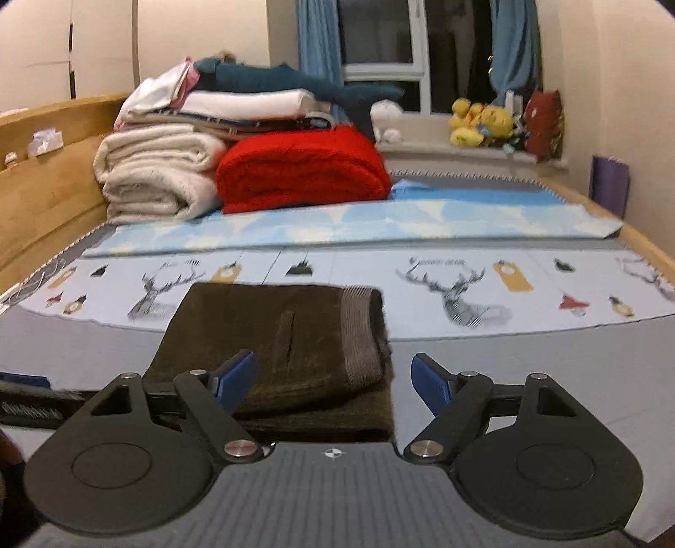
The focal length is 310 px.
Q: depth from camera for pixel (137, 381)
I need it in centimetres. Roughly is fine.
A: 8
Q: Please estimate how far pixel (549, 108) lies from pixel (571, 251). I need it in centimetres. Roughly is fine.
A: 95
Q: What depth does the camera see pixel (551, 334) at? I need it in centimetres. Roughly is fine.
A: 43
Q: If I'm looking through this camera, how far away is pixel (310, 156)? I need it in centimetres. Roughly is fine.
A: 90
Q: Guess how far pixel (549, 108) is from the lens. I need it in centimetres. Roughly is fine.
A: 109
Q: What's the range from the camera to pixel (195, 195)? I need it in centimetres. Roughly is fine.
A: 97
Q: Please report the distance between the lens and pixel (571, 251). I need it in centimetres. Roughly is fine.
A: 67
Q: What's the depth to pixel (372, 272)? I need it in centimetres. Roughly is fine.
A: 64
